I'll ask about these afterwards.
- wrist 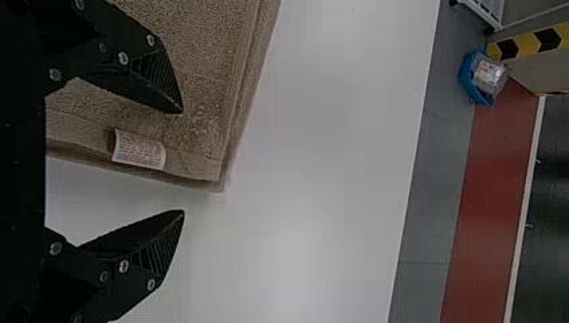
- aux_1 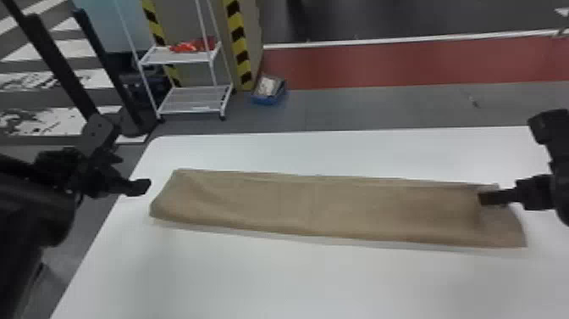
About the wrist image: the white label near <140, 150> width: 1.7 centimetres
